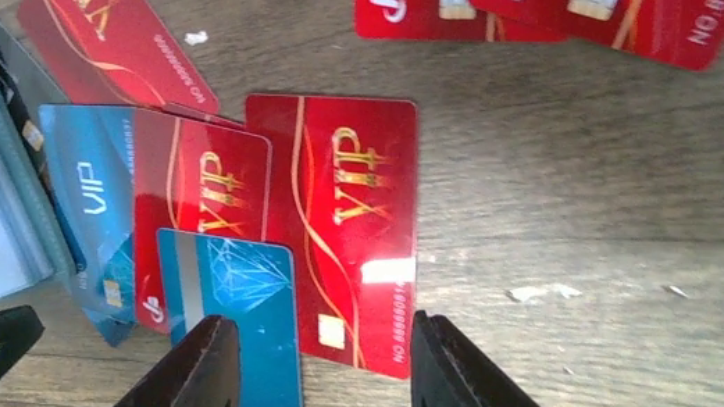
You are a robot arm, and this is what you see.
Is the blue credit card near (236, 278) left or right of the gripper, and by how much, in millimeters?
For the blue credit card near (236, 278): 29 mm left.
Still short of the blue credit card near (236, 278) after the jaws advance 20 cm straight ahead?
No.
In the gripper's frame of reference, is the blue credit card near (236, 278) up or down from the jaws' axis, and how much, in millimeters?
The TCP, moving up or down in the gripper's own frame to center on the blue credit card near (236, 278), needs to go 45 mm down.
